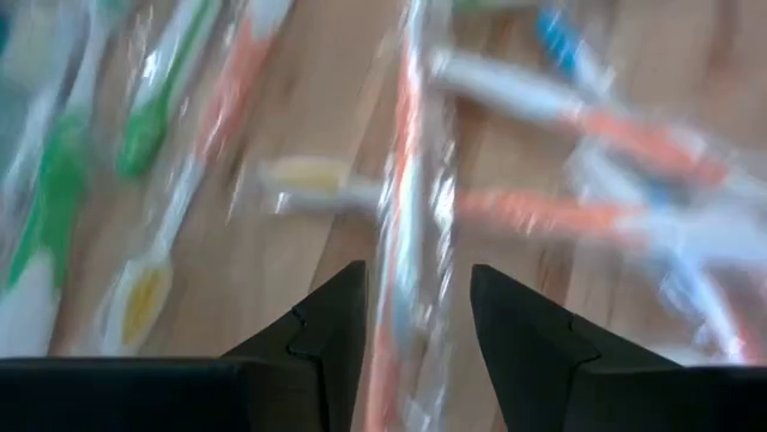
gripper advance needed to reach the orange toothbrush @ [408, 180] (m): 0.033
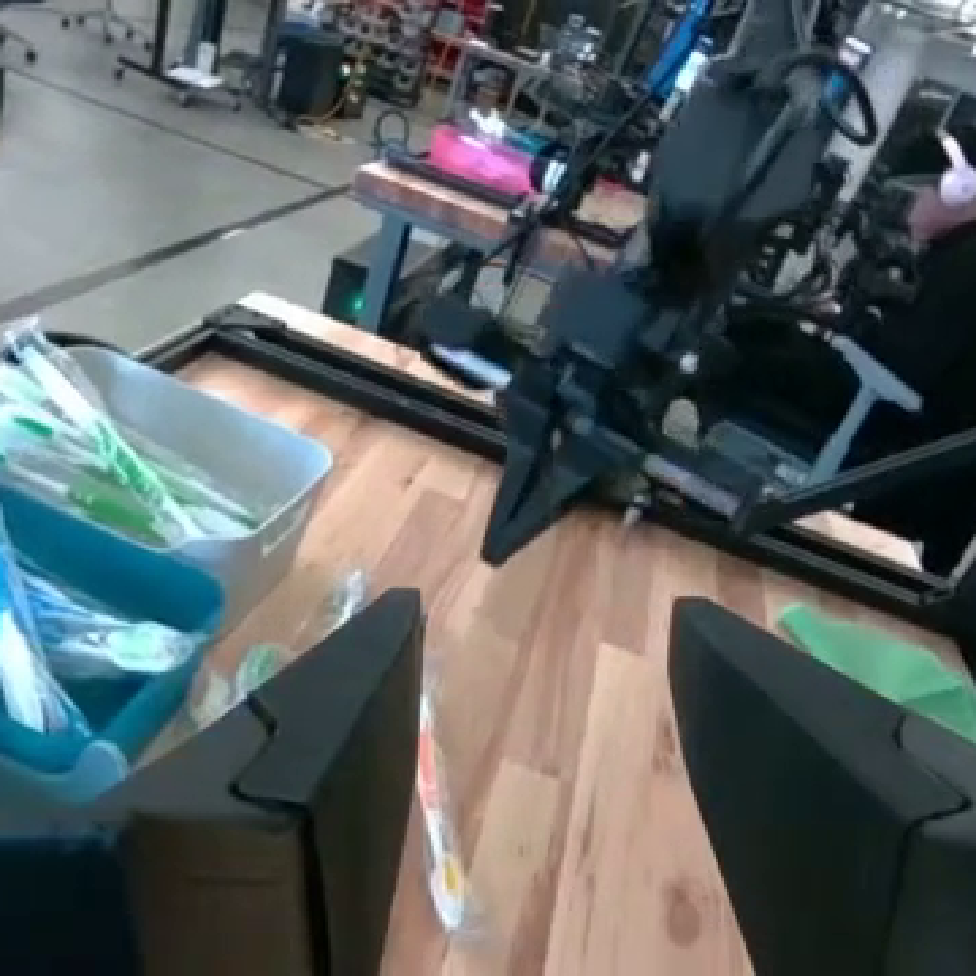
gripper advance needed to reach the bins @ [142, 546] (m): 0.317
